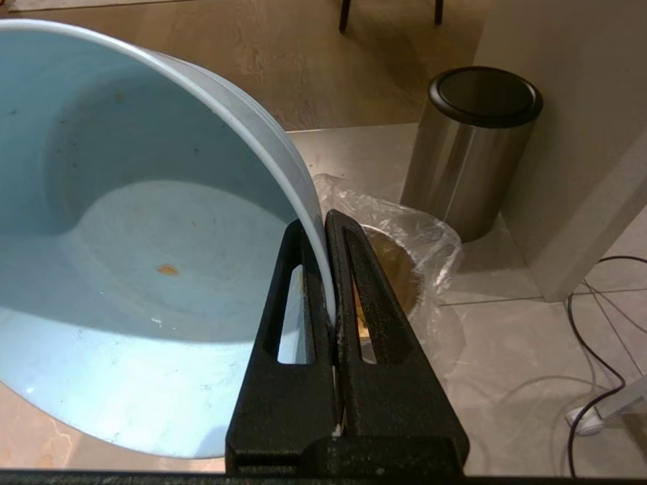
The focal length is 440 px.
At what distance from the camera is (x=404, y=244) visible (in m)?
0.599

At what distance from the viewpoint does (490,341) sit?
2.756 ft

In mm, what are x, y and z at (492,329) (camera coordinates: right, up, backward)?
(322, -167, -857)

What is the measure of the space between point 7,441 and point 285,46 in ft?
4.839

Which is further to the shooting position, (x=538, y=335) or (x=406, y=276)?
(x=538, y=335)

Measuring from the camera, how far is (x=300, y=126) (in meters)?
1.283

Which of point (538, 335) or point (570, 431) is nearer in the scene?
point (570, 431)

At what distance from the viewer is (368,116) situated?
4.355 ft

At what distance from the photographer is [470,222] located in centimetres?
94.5

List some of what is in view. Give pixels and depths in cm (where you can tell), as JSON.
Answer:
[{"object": "trash bin", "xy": [407, 249], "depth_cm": 59.4}, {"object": "dish", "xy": [56, 270]}]

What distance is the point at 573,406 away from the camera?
30.28 inches

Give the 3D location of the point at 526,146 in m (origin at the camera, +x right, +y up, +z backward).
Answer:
(0.410, 0.195, -0.914)

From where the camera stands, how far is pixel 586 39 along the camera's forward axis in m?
0.735

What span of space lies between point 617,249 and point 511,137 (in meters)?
0.418

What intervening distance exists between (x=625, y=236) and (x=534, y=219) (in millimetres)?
271

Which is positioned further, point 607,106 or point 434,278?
point 607,106

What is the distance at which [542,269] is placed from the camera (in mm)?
906

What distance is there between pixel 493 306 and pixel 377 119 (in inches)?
26.70
